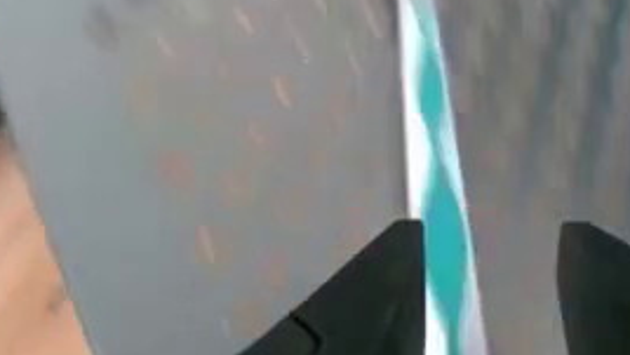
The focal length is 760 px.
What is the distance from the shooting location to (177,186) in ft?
0.451

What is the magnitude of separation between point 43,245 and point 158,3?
0.161 m

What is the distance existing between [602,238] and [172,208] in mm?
74

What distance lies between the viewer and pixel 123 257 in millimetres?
133

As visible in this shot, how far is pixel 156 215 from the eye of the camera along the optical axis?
0.135 meters

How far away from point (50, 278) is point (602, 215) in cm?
20.7

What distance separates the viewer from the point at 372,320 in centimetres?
7.4

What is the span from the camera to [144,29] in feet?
0.493

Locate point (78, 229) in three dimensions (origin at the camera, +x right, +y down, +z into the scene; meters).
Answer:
(-0.039, 0.008, 0.135)

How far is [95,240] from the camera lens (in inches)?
5.26

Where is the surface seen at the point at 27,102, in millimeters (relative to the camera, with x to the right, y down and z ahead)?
(-50, -14, 143)

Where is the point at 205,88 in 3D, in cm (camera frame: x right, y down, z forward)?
(-2.0, -1.7, 14.6)

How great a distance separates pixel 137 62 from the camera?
147mm

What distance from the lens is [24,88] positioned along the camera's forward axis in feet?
0.474

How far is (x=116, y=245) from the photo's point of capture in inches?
5.25
